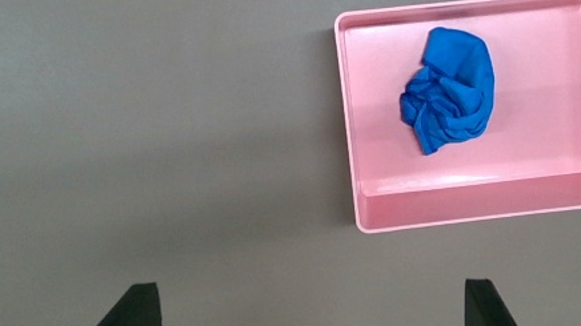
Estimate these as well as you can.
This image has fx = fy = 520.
Query: Is the blue cloth at [448, 97] less than 6 inches wide from edge to edge?
Options: No | Yes
Result: Yes
Query: Left or right: which way does the pink bin at [559, 148] travel to reach the blue cloth at [448, 97] in this shot?
Options: right | left
Result: left
Query: Assuming the blue cloth at [448, 97] stays put, should the pink bin at [559, 148] be carried down or up in the picture to reach it?
Options: up | down
Result: up
